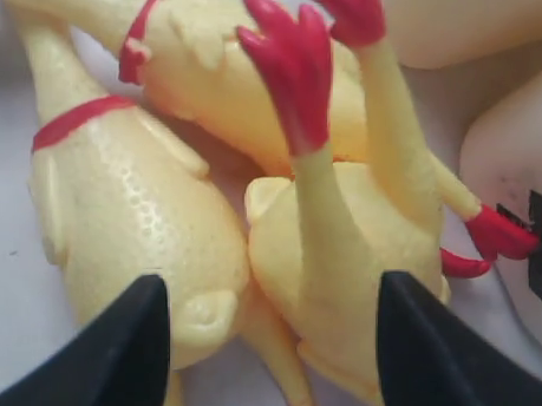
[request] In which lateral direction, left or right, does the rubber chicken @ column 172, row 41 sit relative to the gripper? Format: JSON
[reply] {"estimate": "left"}
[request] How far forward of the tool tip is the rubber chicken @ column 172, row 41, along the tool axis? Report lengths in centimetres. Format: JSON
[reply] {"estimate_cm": 15.6}
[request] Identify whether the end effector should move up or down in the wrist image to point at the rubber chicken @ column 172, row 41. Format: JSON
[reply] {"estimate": "up"}
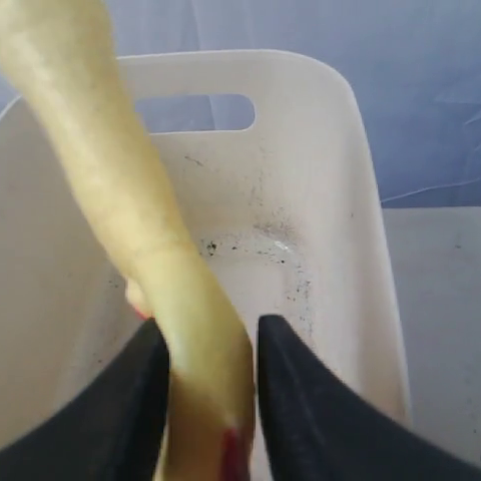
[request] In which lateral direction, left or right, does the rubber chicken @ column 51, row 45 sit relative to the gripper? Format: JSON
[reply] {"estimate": "left"}
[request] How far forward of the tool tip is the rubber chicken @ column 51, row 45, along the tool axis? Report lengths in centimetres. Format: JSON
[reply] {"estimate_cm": 1.0}
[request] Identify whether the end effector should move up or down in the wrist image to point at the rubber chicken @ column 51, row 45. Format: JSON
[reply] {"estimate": "up"}
